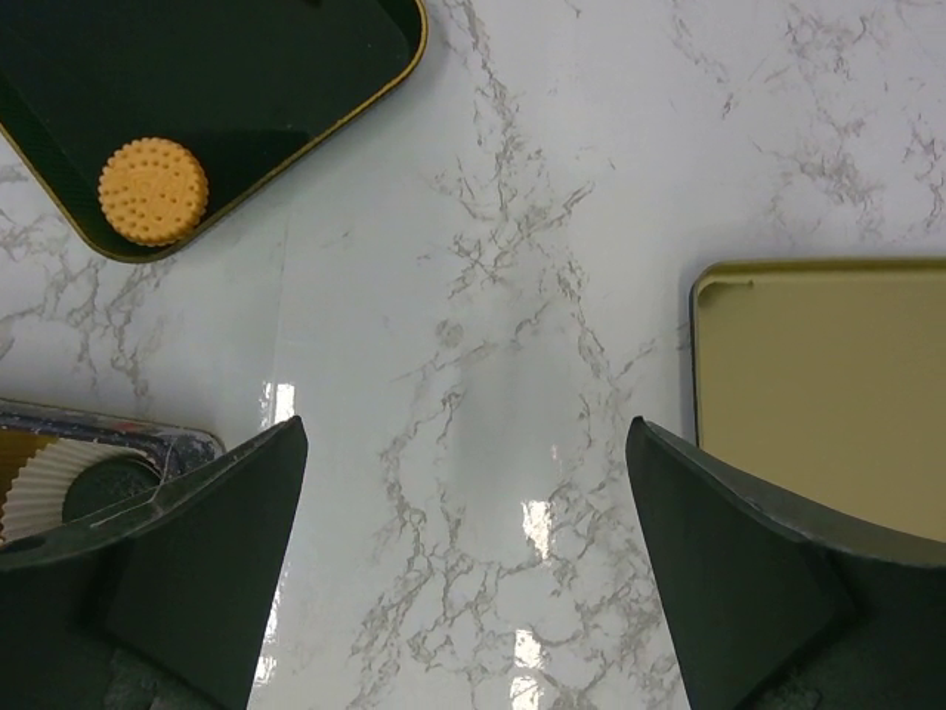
On the horizontal axis of the image, the orange cookie is positioned relative to the gripper on the left.
From the jaws, the dark tray at 247,82 is off to the left as seen in the photo.
